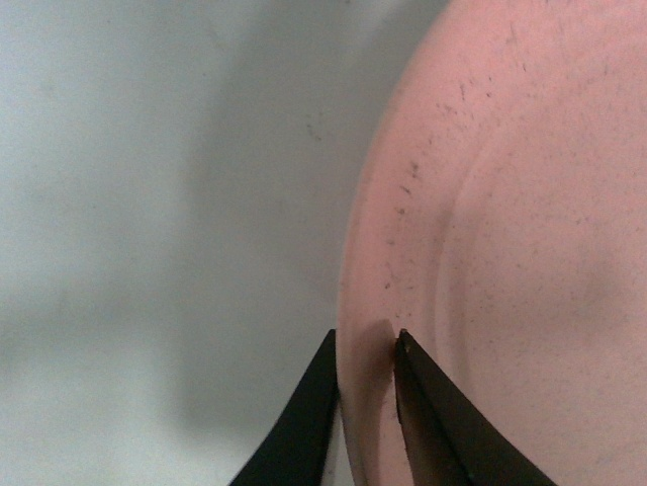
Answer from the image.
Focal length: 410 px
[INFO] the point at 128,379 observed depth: 109 mm
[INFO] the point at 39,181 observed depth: 105 mm
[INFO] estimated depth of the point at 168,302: 109 mm
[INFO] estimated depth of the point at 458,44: 95 mm
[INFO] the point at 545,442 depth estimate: 111 mm
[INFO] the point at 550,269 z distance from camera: 108 mm
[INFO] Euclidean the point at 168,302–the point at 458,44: 98 mm
